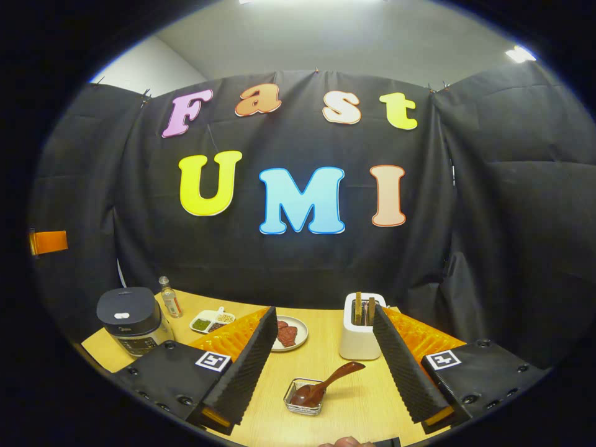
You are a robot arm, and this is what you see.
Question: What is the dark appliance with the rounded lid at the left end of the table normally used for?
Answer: It appears to be a rice cooker, which is normally used for cooking rice.

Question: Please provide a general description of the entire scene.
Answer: The photo shows a light wooden table with kitchen items and food on it, viewed between two black and orange gripper fingers. Behind the table hangs a black curtain decorated with large colourful letters. The view is circular with dark corners, as is typical of a fisheye lens.

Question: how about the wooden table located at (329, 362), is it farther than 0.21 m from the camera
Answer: Yes.

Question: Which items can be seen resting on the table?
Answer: The table holds a dark rounded appliance, a small bottle, a white divided dish of food, a plate with reddish-brown food, a white holder with upright golden objects, and a small container with a brown spoon.

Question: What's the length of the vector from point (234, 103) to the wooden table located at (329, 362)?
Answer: 1.240 m.

